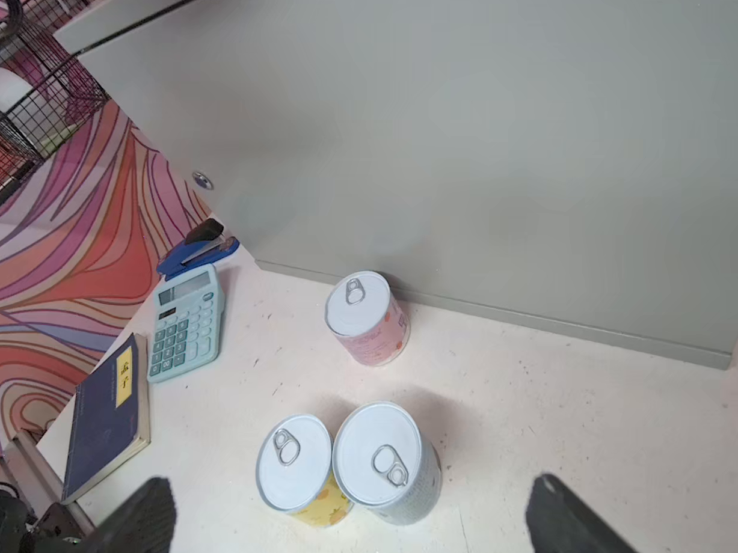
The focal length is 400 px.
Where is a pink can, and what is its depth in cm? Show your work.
Position in the image: (367, 320)
Edge pixels: (341, 281), (395, 357)
Size in pixels = √((395 - 341)² + (357 - 281)²) = 93 px
True size ≈ 9.4 cm
Depth = focal length · true size / size in pixels = 400 · 9.4 / 93 = 40.4 cm
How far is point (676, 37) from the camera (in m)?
0.163
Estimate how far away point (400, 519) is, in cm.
32.1
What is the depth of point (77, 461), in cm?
54.0
